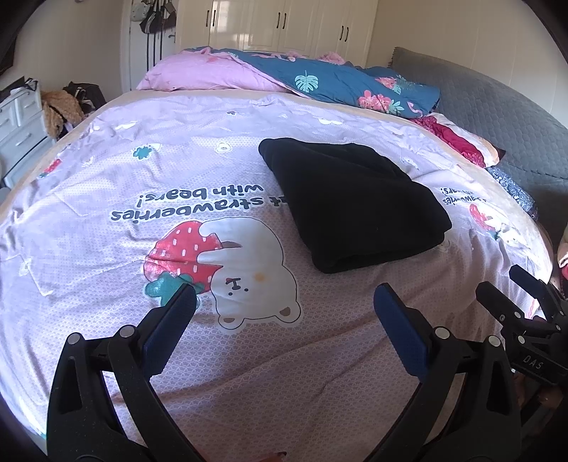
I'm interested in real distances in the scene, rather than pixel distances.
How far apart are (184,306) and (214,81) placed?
116.4 cm

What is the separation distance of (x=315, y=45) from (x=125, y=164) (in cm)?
277.0

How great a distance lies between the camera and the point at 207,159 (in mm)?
350

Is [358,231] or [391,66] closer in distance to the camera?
[358,231]

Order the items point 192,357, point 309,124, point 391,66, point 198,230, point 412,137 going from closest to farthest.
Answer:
point 192,357 → point 198,230 → point 309,124 → point 412,137 → point 391,66

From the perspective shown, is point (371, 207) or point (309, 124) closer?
point (371, 207)

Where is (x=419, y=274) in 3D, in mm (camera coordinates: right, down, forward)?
(159, 56, 218)

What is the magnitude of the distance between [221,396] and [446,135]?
4.526ft

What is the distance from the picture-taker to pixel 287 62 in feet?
2.917

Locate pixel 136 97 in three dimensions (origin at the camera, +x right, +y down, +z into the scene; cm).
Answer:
(-74.9, -65.6, 77.8)

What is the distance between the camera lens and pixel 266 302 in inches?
7.16

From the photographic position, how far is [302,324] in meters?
0.167

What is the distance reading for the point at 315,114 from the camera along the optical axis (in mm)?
603

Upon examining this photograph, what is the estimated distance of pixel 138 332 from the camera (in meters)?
0.063

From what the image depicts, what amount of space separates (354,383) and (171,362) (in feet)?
0.457

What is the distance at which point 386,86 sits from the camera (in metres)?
0.933

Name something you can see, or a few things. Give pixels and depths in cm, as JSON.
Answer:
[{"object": "lilac bed cover", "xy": [107, 199], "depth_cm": 24.2}, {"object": "strawberry", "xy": [183, 254], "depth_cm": 21.3}, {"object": "black garment", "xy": [351, 203], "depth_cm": 22.4}]

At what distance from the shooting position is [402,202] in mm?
233
